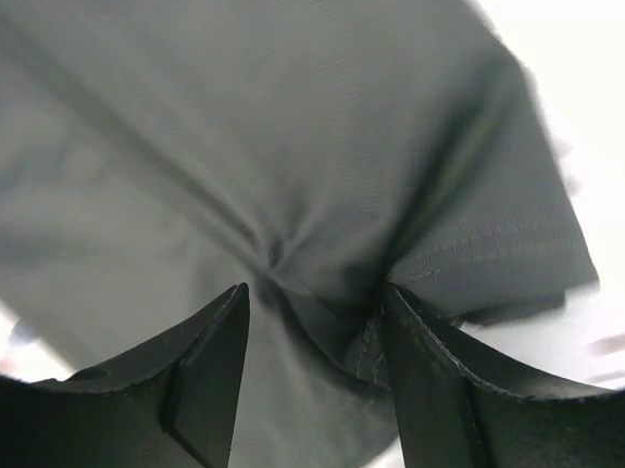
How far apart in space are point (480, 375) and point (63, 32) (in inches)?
6.95

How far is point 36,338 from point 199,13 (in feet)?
0.591

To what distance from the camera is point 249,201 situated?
0.149 m

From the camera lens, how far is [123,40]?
15.0cm

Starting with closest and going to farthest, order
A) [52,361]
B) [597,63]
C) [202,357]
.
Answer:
[202,357]
[597,63]
[52,361]

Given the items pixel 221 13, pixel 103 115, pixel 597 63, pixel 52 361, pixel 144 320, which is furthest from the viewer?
pixel 52 361

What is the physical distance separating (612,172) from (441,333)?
0.240 feet

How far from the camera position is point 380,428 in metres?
0.155

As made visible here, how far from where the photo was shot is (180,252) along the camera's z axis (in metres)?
0.168

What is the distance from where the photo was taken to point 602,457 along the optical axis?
0.129 feet

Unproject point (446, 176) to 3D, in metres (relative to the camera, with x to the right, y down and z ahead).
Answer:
(0.039, -0.017, 0.124)

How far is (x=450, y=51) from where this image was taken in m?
0.115

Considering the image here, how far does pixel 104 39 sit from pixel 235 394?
5.10 inches

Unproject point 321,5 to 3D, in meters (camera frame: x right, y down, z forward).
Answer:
(0.003, -0.066, 0.125)

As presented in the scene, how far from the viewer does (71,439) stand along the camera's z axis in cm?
4.8

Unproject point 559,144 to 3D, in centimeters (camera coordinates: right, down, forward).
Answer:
(7.2, -2.6, 12.3)

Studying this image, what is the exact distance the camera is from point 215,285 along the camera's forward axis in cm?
16.6

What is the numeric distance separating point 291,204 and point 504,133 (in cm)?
6.8

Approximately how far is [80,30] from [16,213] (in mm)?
88

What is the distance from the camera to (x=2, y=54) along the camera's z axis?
6.80 inches

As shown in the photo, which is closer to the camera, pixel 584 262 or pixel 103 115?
pixel 584 262

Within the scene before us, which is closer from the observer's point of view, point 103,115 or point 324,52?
point 324,52

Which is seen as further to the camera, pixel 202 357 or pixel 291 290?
pixel 291 290
